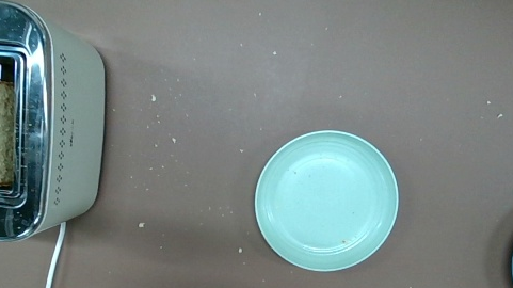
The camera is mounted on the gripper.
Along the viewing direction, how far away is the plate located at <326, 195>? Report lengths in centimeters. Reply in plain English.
The plate located at <326, 195> sits 58.8 cm from the camera.

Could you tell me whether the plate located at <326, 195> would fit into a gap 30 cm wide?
Yes

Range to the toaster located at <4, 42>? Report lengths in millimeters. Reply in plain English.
From where the picture was taken, the toaster located at <4, 42> is about 407 mm away.

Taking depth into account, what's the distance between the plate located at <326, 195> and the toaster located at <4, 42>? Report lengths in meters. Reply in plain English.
The actual distance between the plate located at <326, 195> and the toaster located at <4, 42> is close to 0.432 m.

